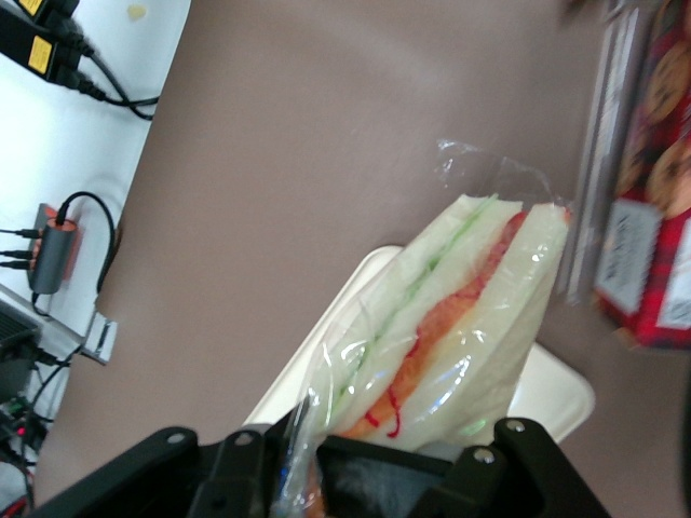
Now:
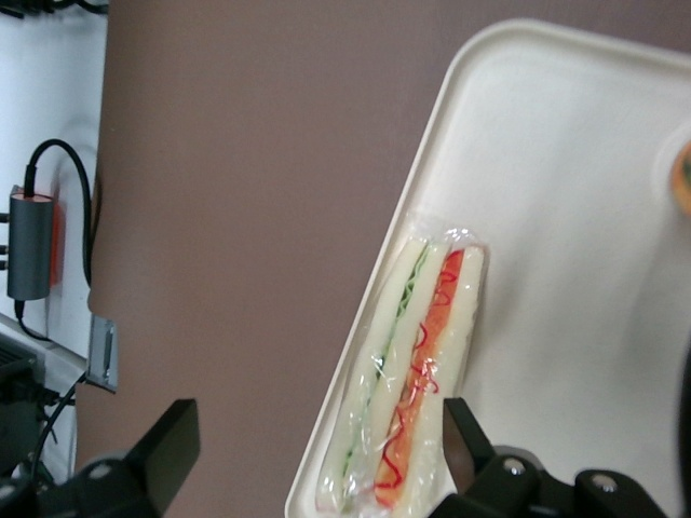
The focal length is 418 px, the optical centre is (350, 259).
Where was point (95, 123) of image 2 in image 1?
[124, 187]
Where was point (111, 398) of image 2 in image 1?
[101, 368]
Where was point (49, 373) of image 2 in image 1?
[44, 338]
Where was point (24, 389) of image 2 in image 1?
[26, 349]
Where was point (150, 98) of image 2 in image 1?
[173, 190]
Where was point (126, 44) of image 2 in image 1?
[161, 148]
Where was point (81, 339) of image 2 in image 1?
[81, 323]
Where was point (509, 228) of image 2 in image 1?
hidden
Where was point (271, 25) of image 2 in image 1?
[270, 182]
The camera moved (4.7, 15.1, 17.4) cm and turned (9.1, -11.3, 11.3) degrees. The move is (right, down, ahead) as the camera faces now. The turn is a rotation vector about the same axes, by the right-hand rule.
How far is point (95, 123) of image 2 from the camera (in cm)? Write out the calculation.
Same point in image 1: (124, 187)
Lens distortion: small
Corrected for the turn = (124, 187) rotated by (-9.1, 11.3, -11.3) degrees = (220, 291)
Shift in y = 291 - 123 = 168 px
Pixels from centre = 291 - 259 = 32 px
Depth = (focal length * move down - pixels from centre * move ahead) / shift = (418 * 15.1 - 32 * 17.4) / 168 = (6311.8 - 556.8) / 168 = 5755 / 168 = 34.3 cm
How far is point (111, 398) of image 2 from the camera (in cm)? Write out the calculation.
Same point in image 1: (101, 368)
Lens distortion: small
Corrected for the turn = (101, 368) rotated by (-9.1, 11.3, -11.3) degrees = (221, 468)
Shift in x = 221 - 111 = 110 px
Pixels from centre = 221 - 350 = -129 px
Depth = (focal length * move right - pixels from centre * move ahead) / shift = (418 * 4.7 - (-129) * 17.4) / 110 = (1964.6 - (-2244.6)) / 110 = 4209.2 / 110 = 38.3 cm
